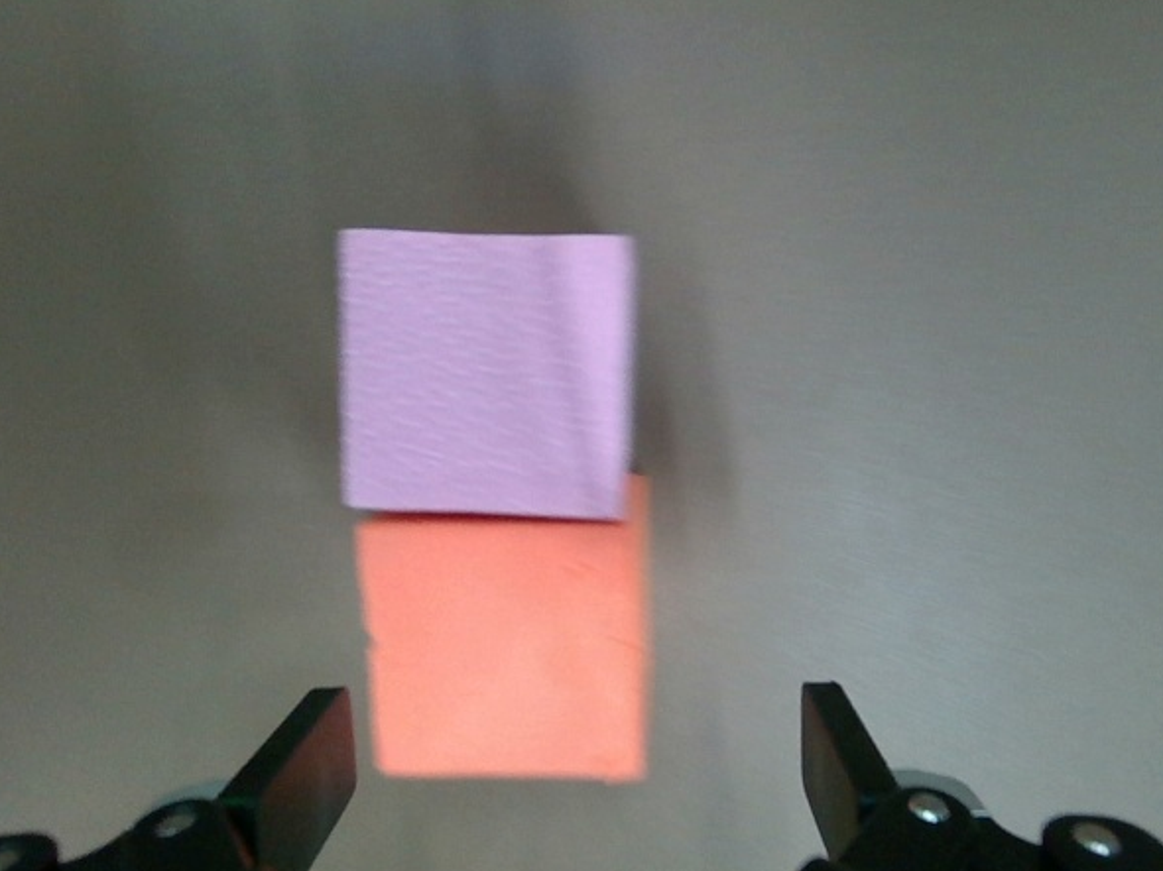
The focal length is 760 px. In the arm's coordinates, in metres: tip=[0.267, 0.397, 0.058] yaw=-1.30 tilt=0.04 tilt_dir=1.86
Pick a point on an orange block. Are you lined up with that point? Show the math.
Orange block: pixel (508, 624)
Going straight down, the gripper lands at: (581, 677)
Offset right in the image ~ -0.016 m
Offset up in the image ~ 0.013 m
Image right, in the arm's axes = (cos(yaw), sin(yaw)) = (cos(-1.30), sin(-1.30)) = (0.267, -0.964)
Image up, in the arm's axes = (-sin(yaw), cos(yaw)) = (0.964, 0.267)
Move = offset right * image right + offset up * image up = -0.016 * (0.267, -0.964) + 0.013 * (0.964, 0.267) = (0.008, 0.019) m
New position = tip + move = (0.267, 0.397) + (0.008, 0.019) = (0.275, 0.416) m
Distance to move = sqrt(0.008**2 + 0.019**2) = 0.021 m
Lined up (within 0.02 m)? 0.021 >= 0.02, so no
